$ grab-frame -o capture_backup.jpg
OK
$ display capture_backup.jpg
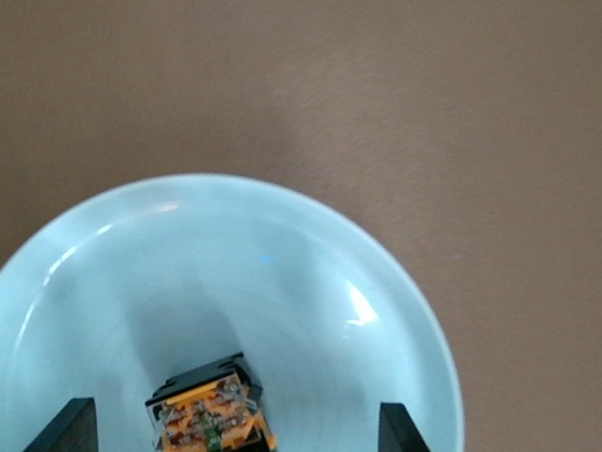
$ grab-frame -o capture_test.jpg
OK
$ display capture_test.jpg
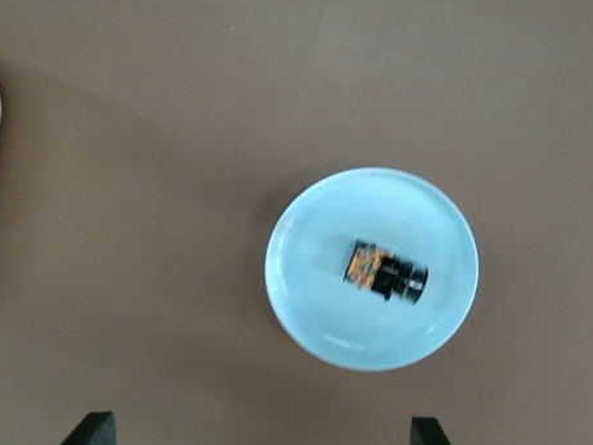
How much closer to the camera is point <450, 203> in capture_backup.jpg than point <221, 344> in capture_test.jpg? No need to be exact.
30 cm

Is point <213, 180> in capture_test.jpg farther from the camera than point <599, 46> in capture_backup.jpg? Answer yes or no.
Yes

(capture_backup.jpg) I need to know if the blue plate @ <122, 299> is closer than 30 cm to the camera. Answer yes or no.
Yes

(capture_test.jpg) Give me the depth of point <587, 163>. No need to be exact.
42 cm

